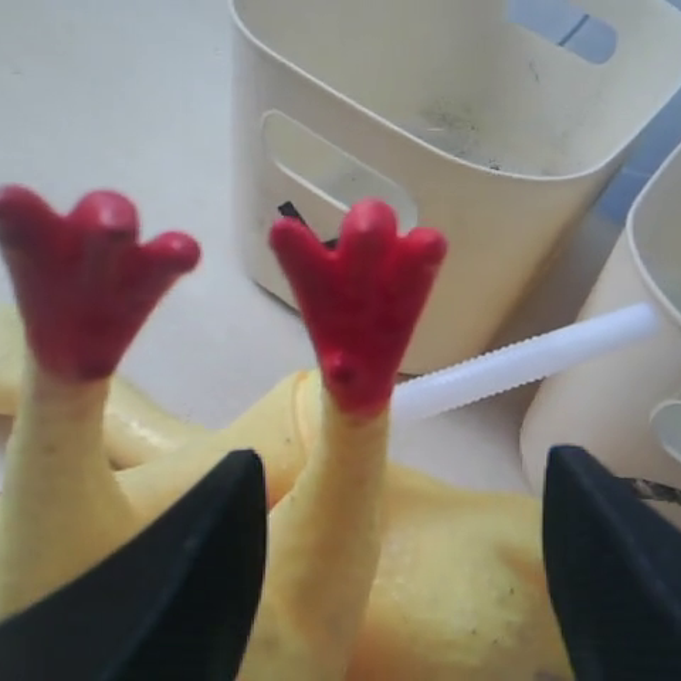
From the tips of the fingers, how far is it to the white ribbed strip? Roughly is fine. ~97 mm
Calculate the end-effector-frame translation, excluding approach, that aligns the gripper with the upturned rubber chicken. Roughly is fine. 13 mm right / 77 mm down
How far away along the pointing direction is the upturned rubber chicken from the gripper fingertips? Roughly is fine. ~66 mm
